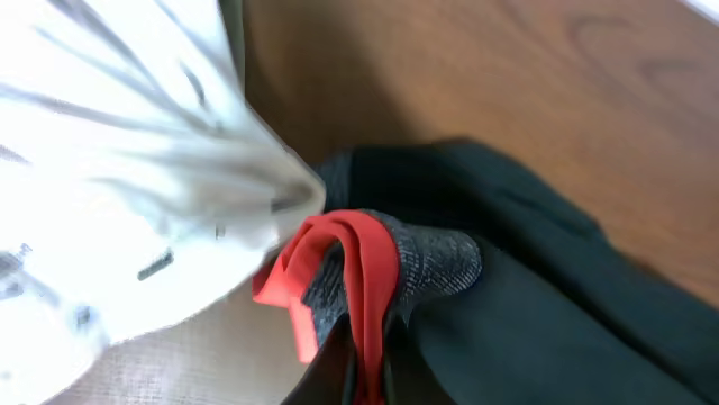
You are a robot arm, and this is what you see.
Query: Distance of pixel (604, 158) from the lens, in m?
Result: 0.344
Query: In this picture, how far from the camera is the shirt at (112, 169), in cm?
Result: 12.1
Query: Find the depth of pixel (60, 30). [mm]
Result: 112
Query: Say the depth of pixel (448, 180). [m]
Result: 0.276
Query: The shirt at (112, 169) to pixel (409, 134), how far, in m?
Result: 0.199
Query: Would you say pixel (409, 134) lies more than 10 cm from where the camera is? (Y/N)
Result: Y.
